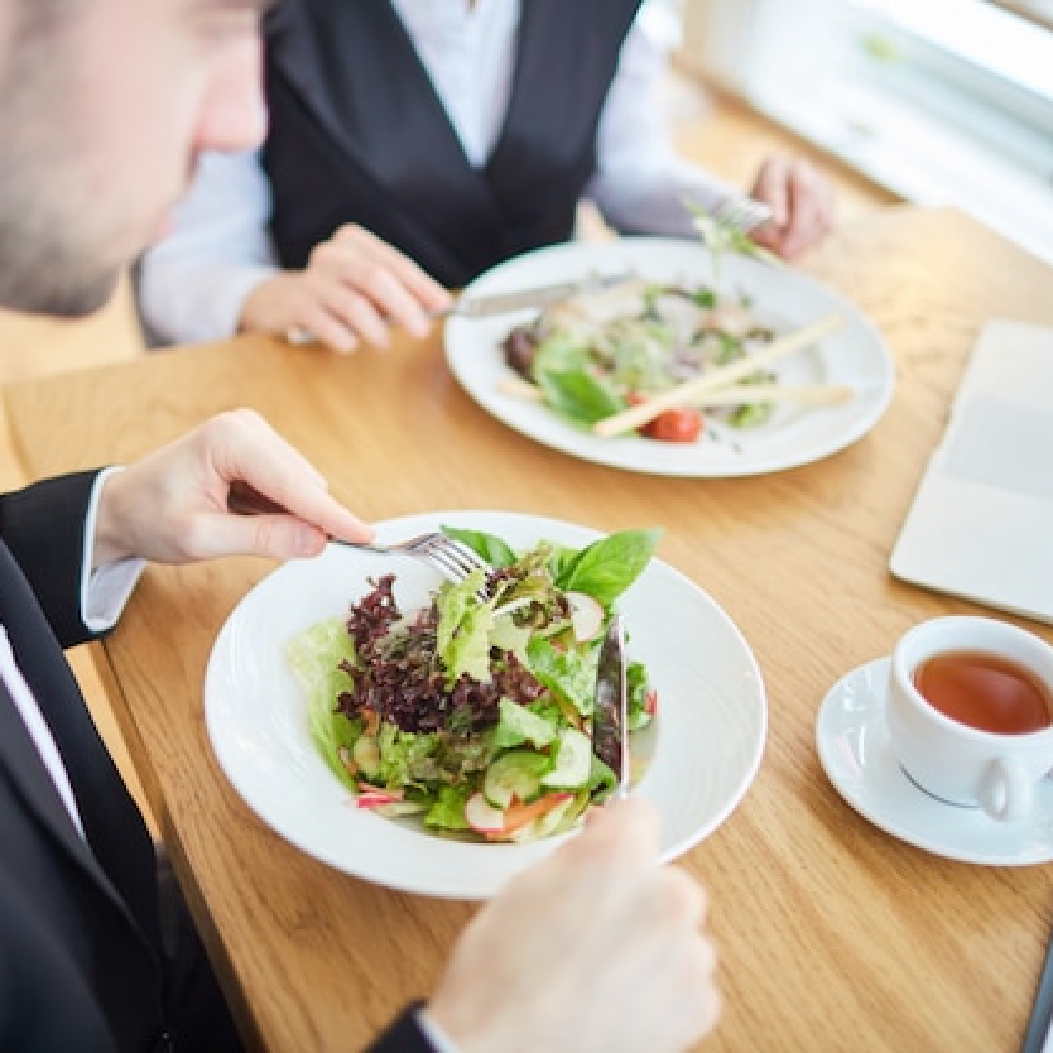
The physical length of the white plate at column 402, row 849 comes to roughly 10.5 inches.
Of the white saucer at column 938, row 819 and the knife at column 506, row 301, the camera is closer to the white saucer.
End to end, the knife at column 506, row 301 spans about 9.1 inches.
The image puts the white teacup at column 981, row 710 at a depth of 35.0 inches.
